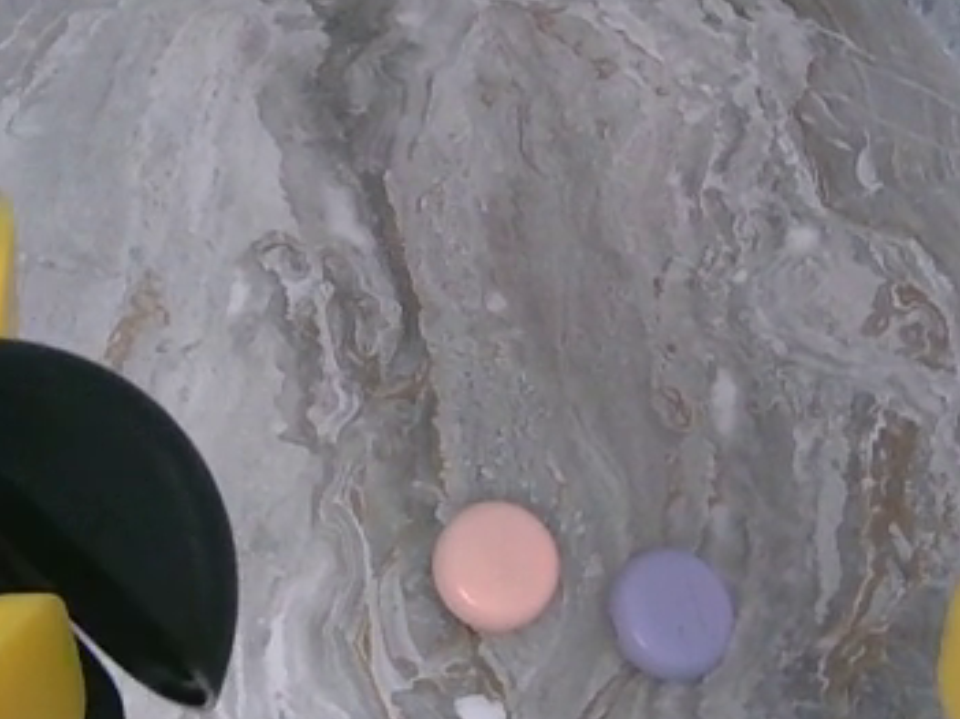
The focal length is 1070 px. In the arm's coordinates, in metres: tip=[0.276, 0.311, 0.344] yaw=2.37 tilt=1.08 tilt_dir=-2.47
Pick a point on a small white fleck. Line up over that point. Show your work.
Small white fleck: pixel (480, 714)
Spot straight below the gripper: below the picture
Gap right in the picture ≈ 0.067 m
Gap up in the picture ≈ 0.061 m
Picture right, in the arm's axes = (cos(yaw), sin(yaw)) = (cos(2.37), sin(2.37)) = (-0.717, 0.697)
Picture up, in the arm's axes = (-sin(yaw), cos(yaw)) = (-0.697, -0.717)
Move = gap right × picture right + gap up × picture up = 0.067 × (-0.717, 0.697) + 0.061 × (-0.697, -0.717) = (-0.091, 0.003) m
Target = tip + move = (0.276, 0.311) + (-0.091, 0.003) = (0.185, 0.314) m
Distance to move = √((-0.091)² + 0.003²) = 0.091 m
Lined up before the move (within 0.02 m)? 0.091 ≥ 0.02, so no
